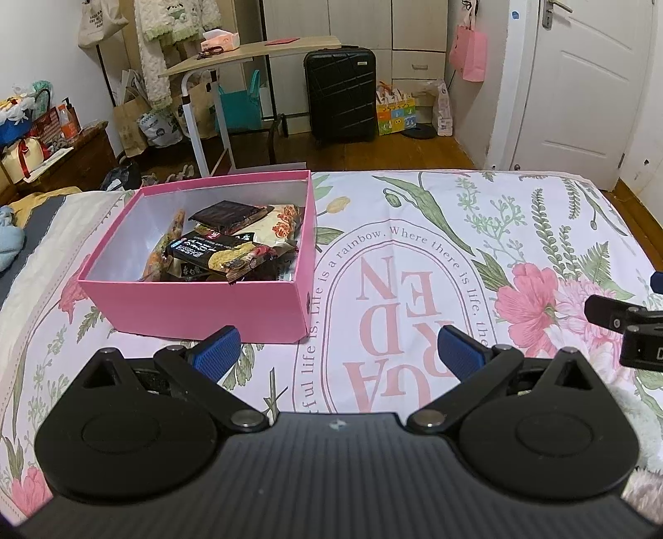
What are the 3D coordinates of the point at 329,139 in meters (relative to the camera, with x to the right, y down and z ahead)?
(-0.031, -0.642, 1.624)

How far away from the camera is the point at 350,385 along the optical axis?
0.30m

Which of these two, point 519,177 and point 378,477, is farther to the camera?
point 519,177

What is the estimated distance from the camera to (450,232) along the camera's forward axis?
45.6 cm

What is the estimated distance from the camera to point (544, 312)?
332 mm

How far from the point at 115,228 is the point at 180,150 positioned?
1.50 metres

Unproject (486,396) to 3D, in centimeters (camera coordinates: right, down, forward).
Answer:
(3.8, 3.5, 6.5)

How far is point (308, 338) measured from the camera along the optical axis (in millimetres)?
351

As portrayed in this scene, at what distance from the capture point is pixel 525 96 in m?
1.05

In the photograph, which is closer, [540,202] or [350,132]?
[540,202]

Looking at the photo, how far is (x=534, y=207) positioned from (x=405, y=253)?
0.29 metres

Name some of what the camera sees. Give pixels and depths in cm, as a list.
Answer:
- pink box (199,307): 29.5 cm

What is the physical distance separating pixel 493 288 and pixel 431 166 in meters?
1.23

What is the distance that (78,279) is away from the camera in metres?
0.28

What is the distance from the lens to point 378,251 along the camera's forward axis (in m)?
0.44

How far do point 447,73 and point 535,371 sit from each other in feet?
6.41

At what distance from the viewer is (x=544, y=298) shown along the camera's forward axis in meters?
0.35

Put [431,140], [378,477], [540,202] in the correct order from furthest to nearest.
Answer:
[431,140] → [540,202] → [378,477]
